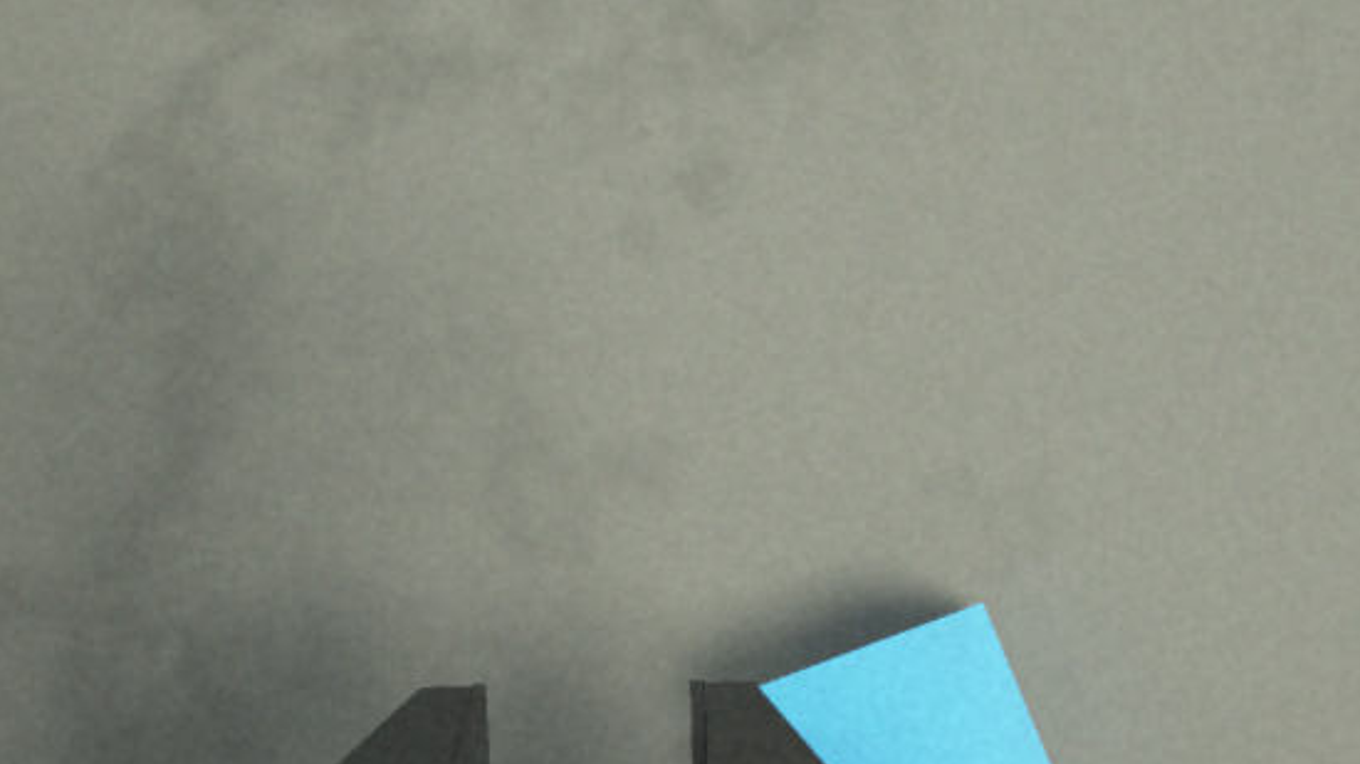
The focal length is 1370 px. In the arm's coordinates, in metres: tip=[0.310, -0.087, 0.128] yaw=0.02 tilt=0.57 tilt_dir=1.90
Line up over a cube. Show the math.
Cube: pixel (921, 710)
Spot straight below the gripper: (696, 695)
Gap right in the picture ≈ 0.032 m
Gap up in the picture ≈ -0.002 m
Picture right, in the arm's axes = (cos(yaw), sin(yaw)) = (cos(0.02), sin(0.02)) = (1.000, 0.020)
Picture up, in the arm's axes = (-sin(yaw), cos(yaw)) = (-0.020, 1.000)
Move = gap right × picture right + gap up × picture up = 0.032 × (1.000, 0.020) + (-0.002) × (-0.020, 1.000) = (0.032, -0.001) m
Goal = tip + move = (0.310, -0.087) + (0.032, -0.001) = (0.342, -0.088) m
Length of the move = √(0.032² + (-0.001)²) = 0.032 m
Lined up before the move (within 0.02 m)? 0.032 ≥ 0.02, so no
